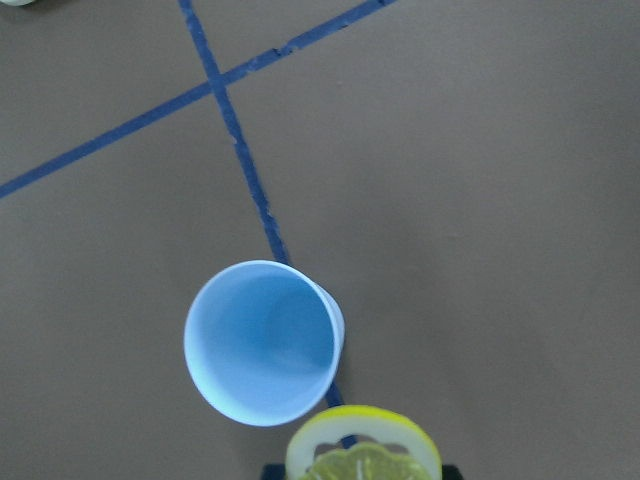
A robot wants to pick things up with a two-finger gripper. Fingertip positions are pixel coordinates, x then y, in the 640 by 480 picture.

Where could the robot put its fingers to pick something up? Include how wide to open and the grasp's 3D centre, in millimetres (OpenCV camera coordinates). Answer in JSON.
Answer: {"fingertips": [[292, 258], [304, 399]], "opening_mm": 90, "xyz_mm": [-15, 57, 298]}

